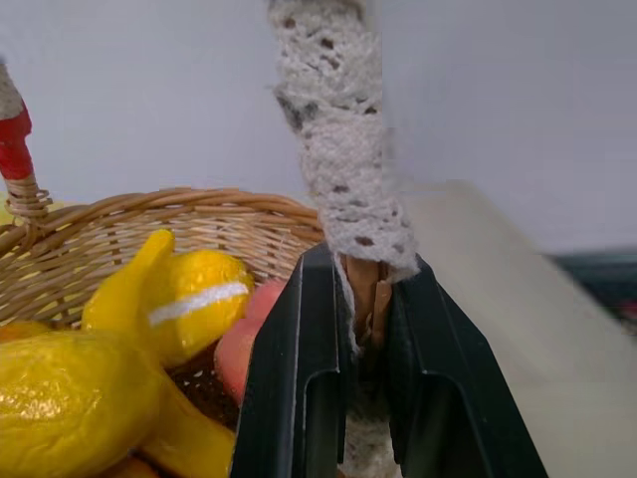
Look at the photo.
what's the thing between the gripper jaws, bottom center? It's a basket handle wrapped in white lacy material.
How far does the spot at pixel (55, 218) lie from the point of view of this shot? Answer in a sentence. The distance from the camera to the spot at pixel (55, 218) comes out to 0.215 m.
What's the camera's distance to the white-wrapped handle at pixel (332, 150)? Answer in a sentence. In this image, the depth of the white-wrapped handle at pixel (332, 150) is roughly 0.062 m.
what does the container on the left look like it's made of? woven wicker
What is the distance between the white-wrapped handle at pixel (332, 150) and the yellow lemon at pixel (61, 397), measured point to point? Answer in a sentence. The white-wrapped handle at pixel (332, 150) and the yellow lemon at pixel (61, 397) sit about 0.117 m from each other.
Which of the spot at pixel (86, 258) or the yellow lemon at pixel (61, 397) is the shorter distance from the camera? Answer in a sentence. Out of the spot at pixel (86, 258) and the yellow lemon at pixel (61, 397), closest to the camera is the yellow lemon at pixel (61, 397).
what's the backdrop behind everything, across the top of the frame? It's a plain, pale bluish-grey surface that looks like a wall.
